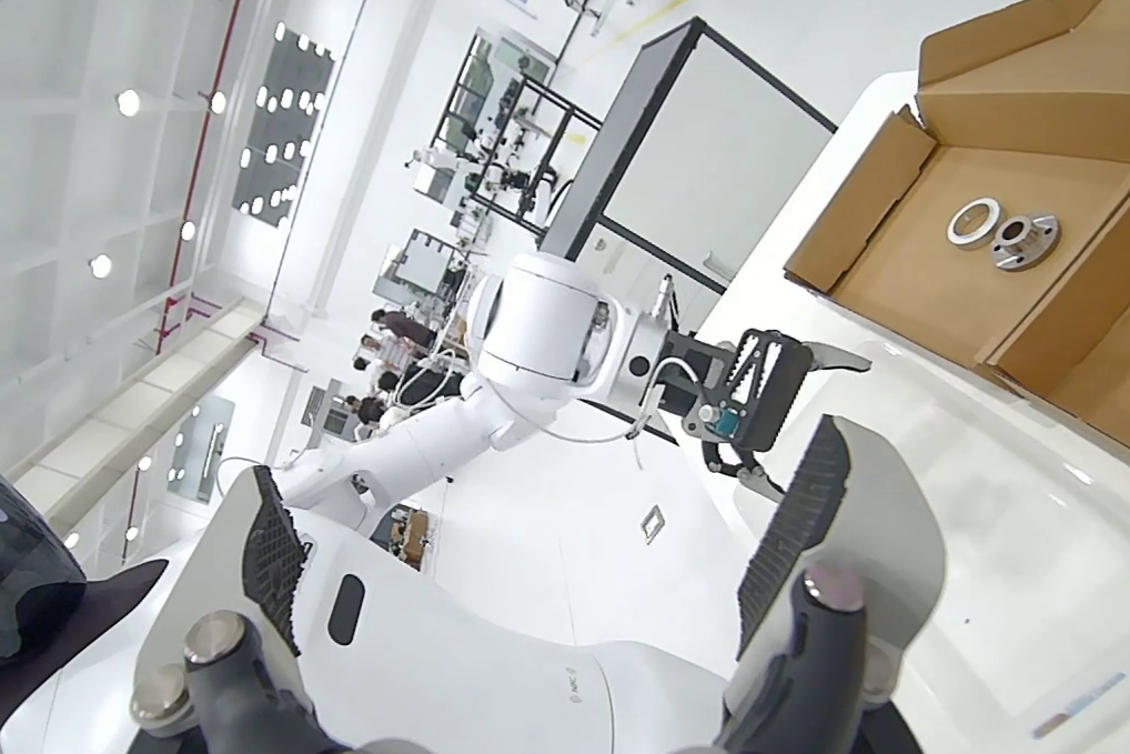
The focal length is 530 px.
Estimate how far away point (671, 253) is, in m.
1.034
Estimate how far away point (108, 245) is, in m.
4.386
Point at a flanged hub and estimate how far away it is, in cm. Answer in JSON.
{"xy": [1023, 238], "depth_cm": 42.5}
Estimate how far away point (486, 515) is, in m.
4.867
